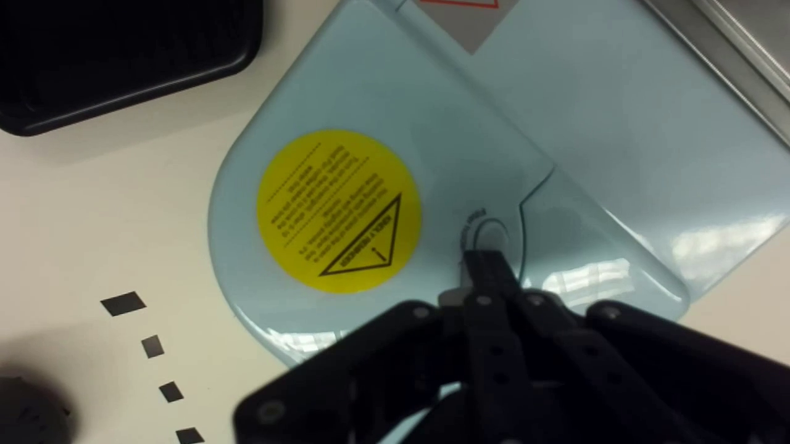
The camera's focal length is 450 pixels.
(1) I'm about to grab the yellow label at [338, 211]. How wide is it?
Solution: 0.066 m
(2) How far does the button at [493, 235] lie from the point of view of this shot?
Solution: 0.176 m
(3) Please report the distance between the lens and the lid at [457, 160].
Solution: 0.171 m
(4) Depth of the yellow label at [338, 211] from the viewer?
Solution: 0.180 m
